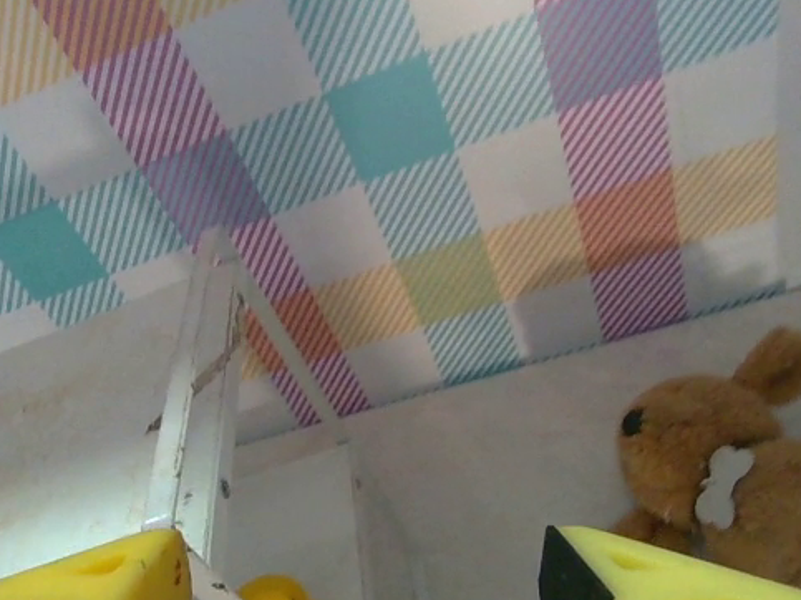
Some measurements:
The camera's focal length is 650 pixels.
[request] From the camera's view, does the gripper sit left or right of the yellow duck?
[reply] right
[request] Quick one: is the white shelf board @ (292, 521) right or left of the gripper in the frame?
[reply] left
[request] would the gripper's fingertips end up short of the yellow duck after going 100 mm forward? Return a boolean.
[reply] True
